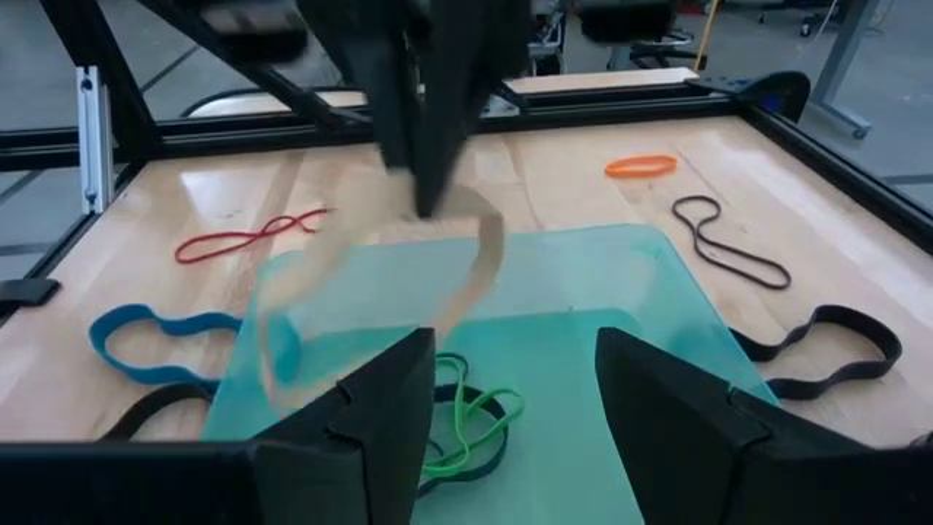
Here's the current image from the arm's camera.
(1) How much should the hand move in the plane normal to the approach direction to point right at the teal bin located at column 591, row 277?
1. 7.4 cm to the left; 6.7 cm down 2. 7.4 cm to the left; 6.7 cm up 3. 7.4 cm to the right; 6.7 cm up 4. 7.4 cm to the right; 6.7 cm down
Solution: 4.
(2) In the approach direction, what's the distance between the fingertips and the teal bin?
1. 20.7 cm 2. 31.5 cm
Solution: 1.
